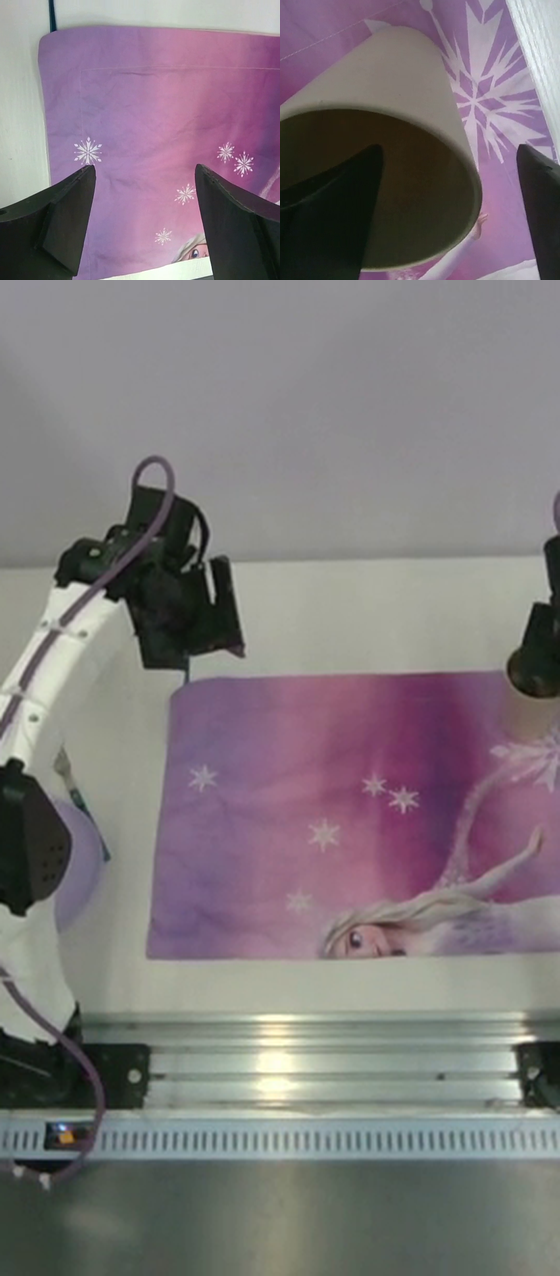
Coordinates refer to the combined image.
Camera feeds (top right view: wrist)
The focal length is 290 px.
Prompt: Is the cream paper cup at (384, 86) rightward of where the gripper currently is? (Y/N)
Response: N

